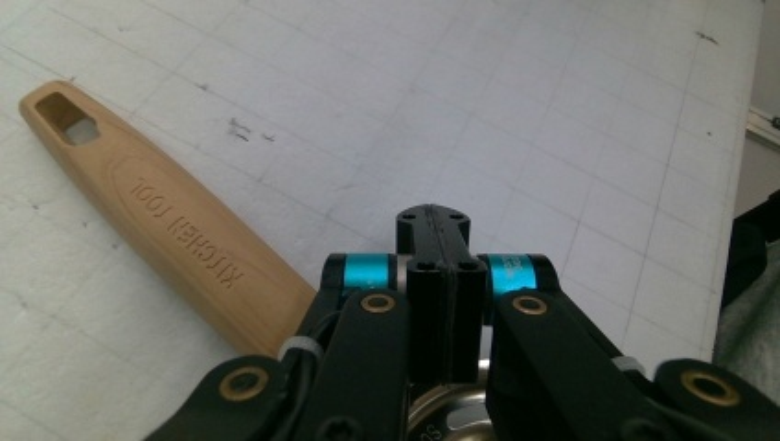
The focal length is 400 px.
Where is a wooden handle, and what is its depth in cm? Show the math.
Pixel: (245, 289)
Edges: (133, 244), (194, 180)
Size in pixels = √((194 − 133)² + (244 − 180)²) = 88 px
Physical size ≈ 2.2 cm
Distance from the camera = focal length × physical size ÷ size in pixels = 400 × 2.2 ÷ 88 = 10.0 cm
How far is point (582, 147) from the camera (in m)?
0.143
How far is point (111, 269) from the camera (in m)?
0.109
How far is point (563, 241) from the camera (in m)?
0.129
